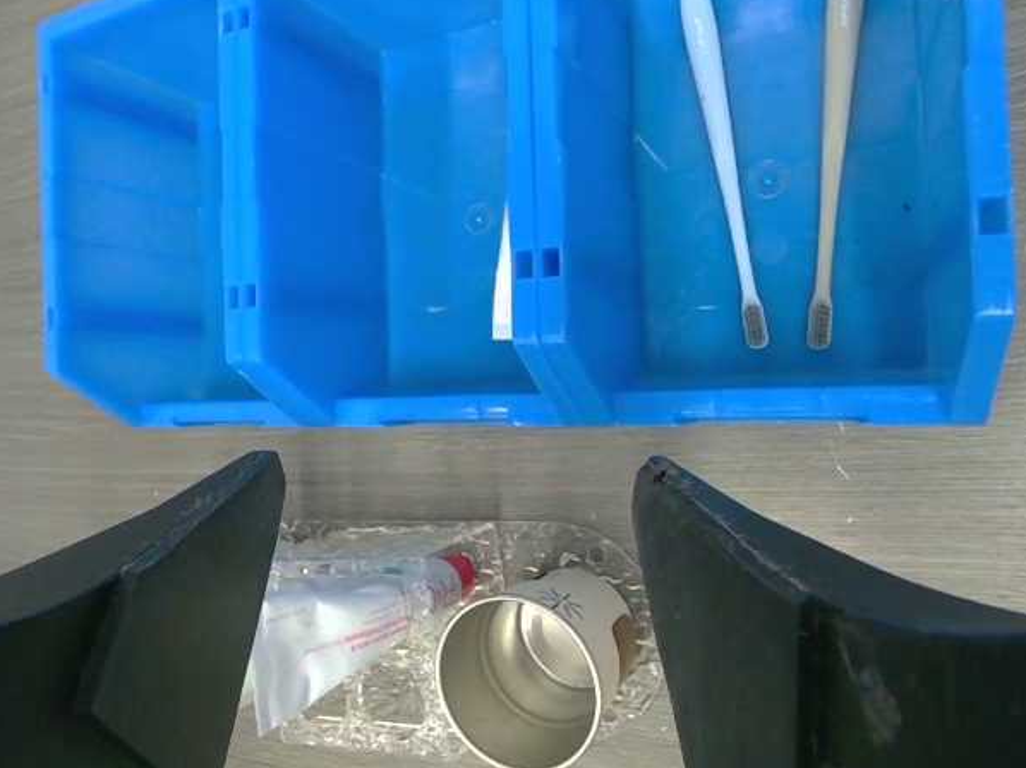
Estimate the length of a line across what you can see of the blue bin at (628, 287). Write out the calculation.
Real size ≈ 15.3 cm
Edges: (534, 192), (1011, 192)
Size in the image = 1011 - 534 = 477 px
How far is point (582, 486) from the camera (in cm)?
39.6
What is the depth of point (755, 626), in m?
0.088
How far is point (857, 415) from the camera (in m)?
0.288
